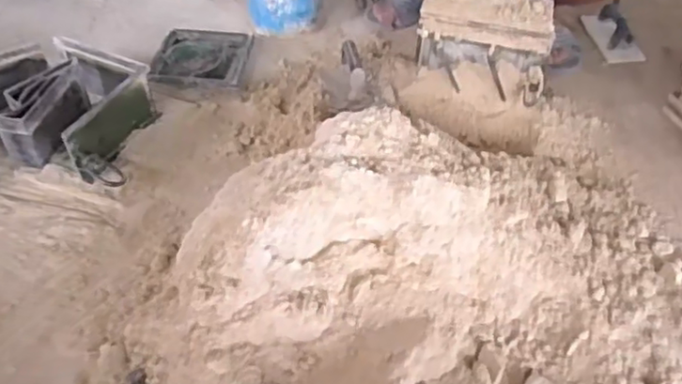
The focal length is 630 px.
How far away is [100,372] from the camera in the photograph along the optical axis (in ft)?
2.74

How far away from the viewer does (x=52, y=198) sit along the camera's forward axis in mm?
1032

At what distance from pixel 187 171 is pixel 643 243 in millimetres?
746

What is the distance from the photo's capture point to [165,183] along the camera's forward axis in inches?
42.47

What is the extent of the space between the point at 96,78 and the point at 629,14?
1176mm

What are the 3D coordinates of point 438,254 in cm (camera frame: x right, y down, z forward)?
(12.7, 8.2, 85.8)

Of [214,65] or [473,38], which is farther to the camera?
[214,65]

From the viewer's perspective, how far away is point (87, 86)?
1.17 m

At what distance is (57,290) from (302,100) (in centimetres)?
53.4

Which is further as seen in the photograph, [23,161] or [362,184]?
[23,161]

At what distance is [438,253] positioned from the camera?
2.814 feet

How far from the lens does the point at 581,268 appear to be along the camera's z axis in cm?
91.5

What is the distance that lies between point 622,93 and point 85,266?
1031mm

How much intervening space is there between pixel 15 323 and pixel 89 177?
26.5cm

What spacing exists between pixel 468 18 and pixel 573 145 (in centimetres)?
29.5

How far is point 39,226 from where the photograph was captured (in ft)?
3.27

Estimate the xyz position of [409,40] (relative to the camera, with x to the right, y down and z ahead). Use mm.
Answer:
(146, -332, 1376)

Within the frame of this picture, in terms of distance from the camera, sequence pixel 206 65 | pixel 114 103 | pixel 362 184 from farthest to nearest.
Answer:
pixel 206 65
pixel 114 103
pixel 362 184

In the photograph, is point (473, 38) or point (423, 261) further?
point (473, 38)

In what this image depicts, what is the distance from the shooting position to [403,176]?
0.81 metres

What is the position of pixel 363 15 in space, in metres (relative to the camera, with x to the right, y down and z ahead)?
(0.047, -0.399, 1.407)

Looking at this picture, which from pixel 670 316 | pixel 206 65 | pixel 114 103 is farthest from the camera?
pixel 206 65

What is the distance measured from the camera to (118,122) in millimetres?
1063
